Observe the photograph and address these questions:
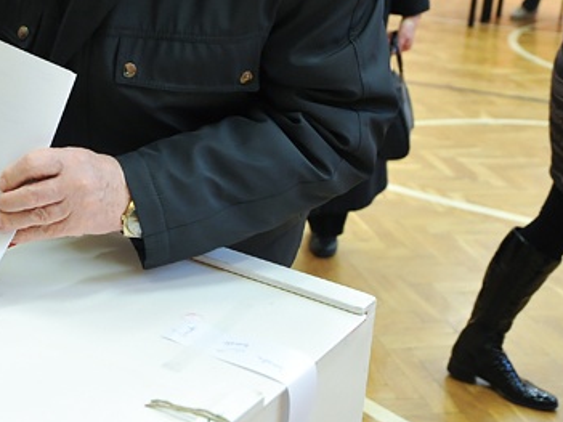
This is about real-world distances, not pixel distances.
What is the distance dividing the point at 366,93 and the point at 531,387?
4.80ft

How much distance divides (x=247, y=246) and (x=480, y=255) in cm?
198

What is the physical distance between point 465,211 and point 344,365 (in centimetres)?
252

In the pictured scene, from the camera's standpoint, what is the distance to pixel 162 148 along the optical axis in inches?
38.7

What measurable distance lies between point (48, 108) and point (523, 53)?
5449 millimetres

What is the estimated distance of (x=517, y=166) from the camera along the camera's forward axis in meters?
3.93

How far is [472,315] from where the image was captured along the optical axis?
2.33m

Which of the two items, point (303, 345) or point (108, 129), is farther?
point (108, 129)

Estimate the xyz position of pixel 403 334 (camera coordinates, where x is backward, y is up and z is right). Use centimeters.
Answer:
(-256, -31, 30)

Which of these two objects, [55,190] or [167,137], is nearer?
[55,190]

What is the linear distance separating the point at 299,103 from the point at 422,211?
2.40m

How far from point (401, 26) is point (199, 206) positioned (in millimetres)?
1954

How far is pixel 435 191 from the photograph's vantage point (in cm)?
358

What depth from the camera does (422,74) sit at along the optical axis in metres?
5.34

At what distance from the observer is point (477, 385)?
2.37 meters

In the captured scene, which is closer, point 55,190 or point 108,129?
point 55,190

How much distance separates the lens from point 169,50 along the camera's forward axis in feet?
3.31

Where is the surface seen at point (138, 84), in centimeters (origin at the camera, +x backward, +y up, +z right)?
(-102, 14, -15)

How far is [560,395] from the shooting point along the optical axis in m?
2.36

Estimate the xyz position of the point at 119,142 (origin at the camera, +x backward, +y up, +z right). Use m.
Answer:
(-1.10, 0.08, -0.19)

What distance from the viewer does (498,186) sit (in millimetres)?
3678
